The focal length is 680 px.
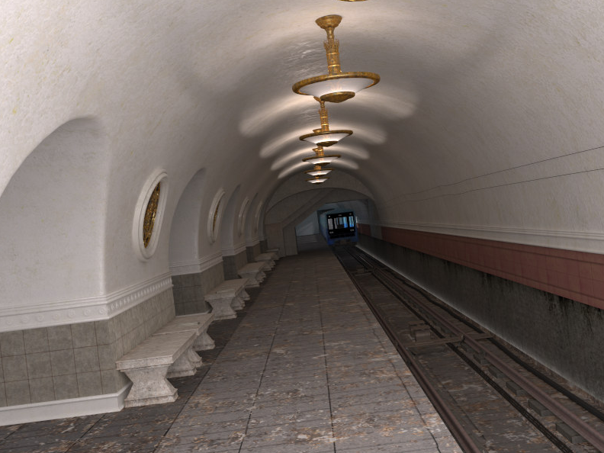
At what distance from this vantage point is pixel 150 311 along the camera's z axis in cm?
907

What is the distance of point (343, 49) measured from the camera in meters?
9.12

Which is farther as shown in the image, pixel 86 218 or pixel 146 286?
pixel 146 286

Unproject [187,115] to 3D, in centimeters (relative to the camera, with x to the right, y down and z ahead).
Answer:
(-143, -140, 856)

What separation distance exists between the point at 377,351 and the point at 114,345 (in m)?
3.21

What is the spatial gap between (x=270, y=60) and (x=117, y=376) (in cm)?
434

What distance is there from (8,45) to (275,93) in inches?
287

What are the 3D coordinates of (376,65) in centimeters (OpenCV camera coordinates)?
(111, -240, 1002)

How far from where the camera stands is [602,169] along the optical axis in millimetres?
7232

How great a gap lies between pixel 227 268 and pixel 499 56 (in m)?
12.9

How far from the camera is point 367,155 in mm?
21887

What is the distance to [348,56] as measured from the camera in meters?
9.57

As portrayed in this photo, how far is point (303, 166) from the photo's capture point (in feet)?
93.9

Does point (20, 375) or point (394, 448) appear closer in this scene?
point (394, 448)

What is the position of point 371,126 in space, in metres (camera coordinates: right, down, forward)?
(1.65, -2.38, 16.05)

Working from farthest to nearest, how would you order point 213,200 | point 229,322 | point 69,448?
point 213,200
point 229,322
point 69,448

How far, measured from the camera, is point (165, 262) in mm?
10244

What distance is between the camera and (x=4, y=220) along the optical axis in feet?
23.2

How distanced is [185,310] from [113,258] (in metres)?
5.82

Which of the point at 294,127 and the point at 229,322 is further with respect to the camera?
the point at 294,127

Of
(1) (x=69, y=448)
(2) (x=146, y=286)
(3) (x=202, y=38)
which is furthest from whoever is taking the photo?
(2) (x=146, y=286)

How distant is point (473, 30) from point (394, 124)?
7.29 metres

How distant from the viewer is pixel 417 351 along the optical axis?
44.3 ft
